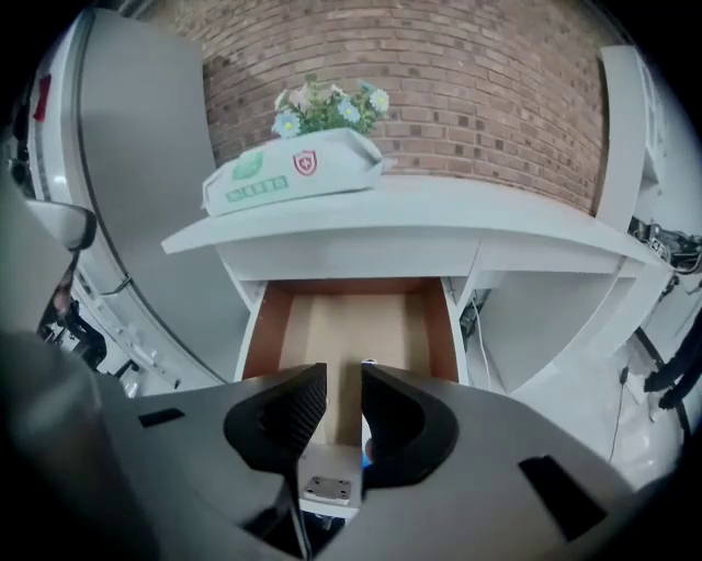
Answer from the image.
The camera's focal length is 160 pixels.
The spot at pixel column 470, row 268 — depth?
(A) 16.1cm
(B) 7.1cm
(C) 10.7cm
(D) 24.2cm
A
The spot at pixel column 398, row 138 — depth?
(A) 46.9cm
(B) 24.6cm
A
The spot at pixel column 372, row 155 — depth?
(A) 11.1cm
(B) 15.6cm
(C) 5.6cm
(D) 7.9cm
A
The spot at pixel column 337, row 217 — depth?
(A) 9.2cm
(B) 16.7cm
A
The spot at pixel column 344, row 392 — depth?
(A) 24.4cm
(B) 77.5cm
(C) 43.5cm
A
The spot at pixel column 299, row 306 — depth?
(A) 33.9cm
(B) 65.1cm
A
